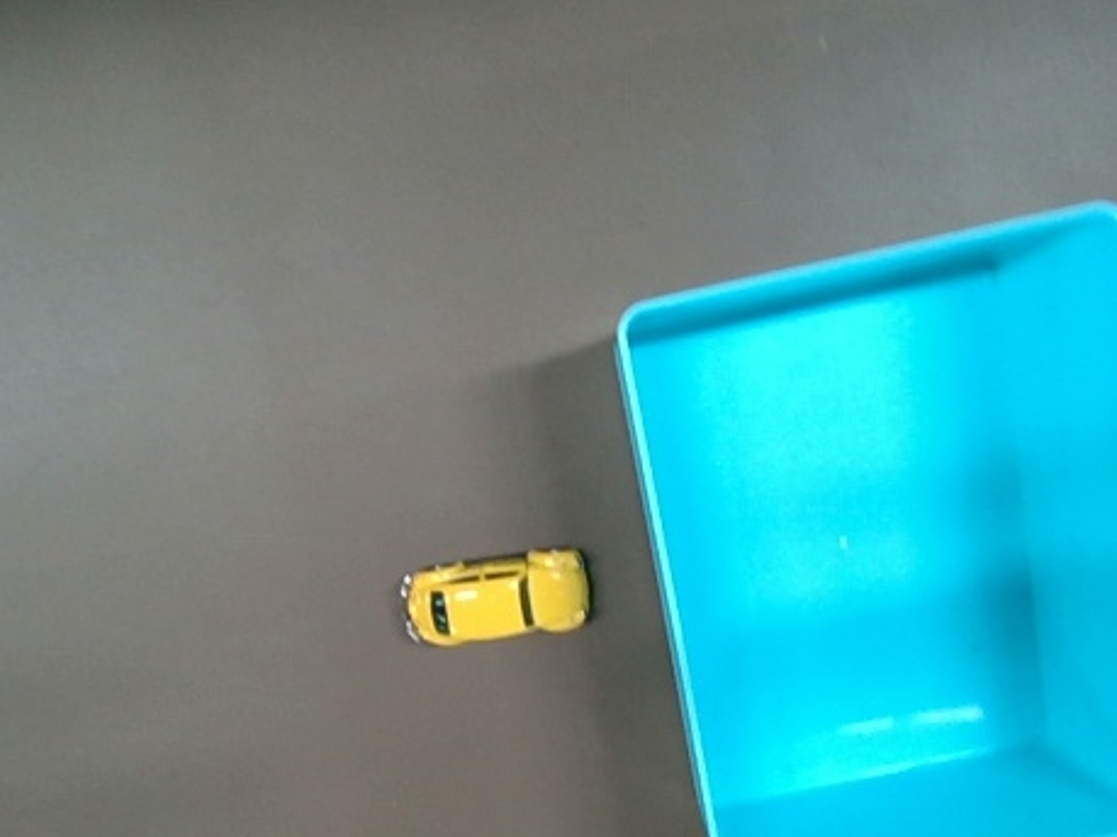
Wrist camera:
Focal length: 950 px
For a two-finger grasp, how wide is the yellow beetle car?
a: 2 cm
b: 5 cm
b: 5 cm
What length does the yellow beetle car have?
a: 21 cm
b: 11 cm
b: 11 cm
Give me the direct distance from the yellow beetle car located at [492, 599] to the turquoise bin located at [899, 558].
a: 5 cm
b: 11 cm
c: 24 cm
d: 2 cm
c: 24 cm
